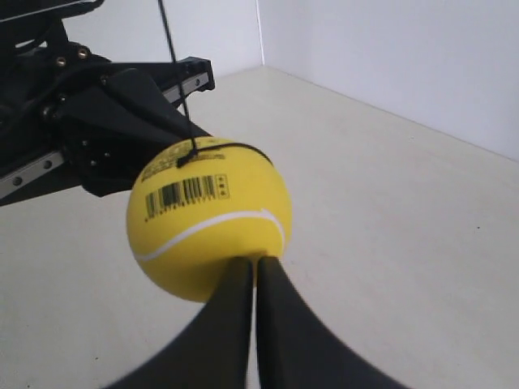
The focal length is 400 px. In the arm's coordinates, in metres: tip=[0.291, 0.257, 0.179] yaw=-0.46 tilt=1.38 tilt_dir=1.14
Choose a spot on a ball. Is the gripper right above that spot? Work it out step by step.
Ball: pixel (208, 217)
Spot straight below the gripper: (256, 284)
Error right in the picture ≈ -0.010 m
Error up in the picture ≈ 0.002 m
Picture right, in the arm's axes = (cos(yaw), sin(yaw)) = (cos(-0.46), sin(-0.46)) = (0.896, -0.444)
Picture up, in the arm's axes = (-sin(yaw), cos(yaw)) = (0.444, 0.896)
Move = error right × picture right + error up × picture up = -0.010 × (0.896, -0.444) + 0.002 × (0.444, 0.896) = (-0.008, 0.006) m
Goal = tip + move = (0.291, 0.257) + (-0.008, 0.006) = (0.283, 0.263) m
Distance to move = √((-0.008)² + 0.006²) = 0.010 m
Lined up (within 0.02 m)? 0.010 < 0.02, so yes
